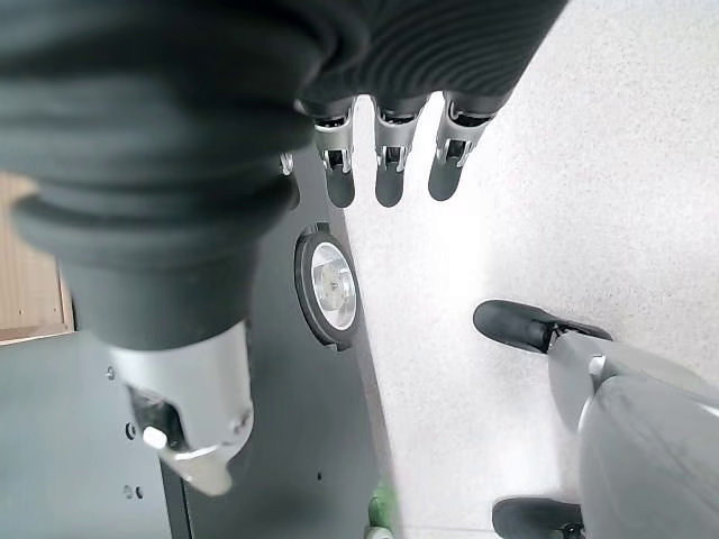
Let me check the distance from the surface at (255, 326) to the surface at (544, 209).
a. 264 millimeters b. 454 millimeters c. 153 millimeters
b. 454 millimeters
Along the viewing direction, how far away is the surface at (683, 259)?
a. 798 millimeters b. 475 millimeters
b. 475 millimeters
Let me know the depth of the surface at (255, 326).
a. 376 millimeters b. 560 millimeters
a. 376 millimeters
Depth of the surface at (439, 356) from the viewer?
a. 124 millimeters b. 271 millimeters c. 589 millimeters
c. 589 millimeters
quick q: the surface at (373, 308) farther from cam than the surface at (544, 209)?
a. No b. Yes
b. Yes
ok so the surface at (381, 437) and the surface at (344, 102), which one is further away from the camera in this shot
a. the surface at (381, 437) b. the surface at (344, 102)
a. the surface at (381, 437)
